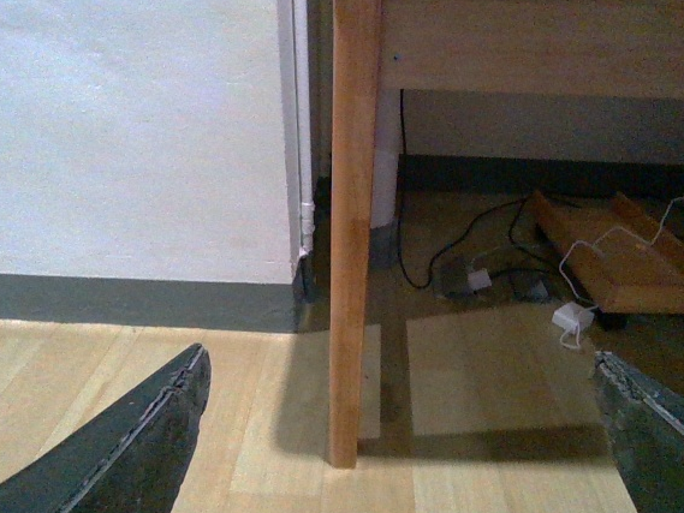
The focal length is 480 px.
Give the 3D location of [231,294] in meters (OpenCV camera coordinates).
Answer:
(-0.196, 0.069, 0.860)

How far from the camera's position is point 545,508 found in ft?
1.979

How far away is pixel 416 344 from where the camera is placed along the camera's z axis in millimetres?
886

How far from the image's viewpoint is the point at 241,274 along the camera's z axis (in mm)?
830

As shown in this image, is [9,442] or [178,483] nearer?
[178,483]

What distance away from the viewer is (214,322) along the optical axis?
89.5cm

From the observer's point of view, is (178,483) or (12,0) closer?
(178,483)

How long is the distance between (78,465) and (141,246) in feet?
2.611

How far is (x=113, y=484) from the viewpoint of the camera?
6.9 cm

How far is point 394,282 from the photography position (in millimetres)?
1057

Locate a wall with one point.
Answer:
(129, 115)

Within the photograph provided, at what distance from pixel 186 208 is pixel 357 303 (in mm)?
391

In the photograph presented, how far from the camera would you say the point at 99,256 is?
81.9 centimetres

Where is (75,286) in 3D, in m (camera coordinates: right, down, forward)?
(-0.478, 0.054, 0.868)

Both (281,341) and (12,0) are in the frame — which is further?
(281,341)

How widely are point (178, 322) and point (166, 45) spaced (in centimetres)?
48.3

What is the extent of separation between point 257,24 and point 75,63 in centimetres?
25.3

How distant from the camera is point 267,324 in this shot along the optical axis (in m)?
0.894
